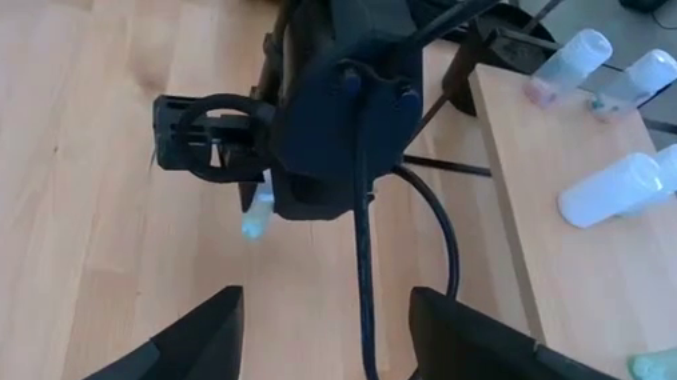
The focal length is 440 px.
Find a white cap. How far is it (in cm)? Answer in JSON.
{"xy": [585, 52], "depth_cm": 35.6}
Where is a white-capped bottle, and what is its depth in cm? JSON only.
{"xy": [621, 186], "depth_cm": 31.0}
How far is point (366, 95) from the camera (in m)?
0.18
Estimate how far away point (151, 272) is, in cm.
38.5
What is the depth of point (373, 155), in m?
0.20
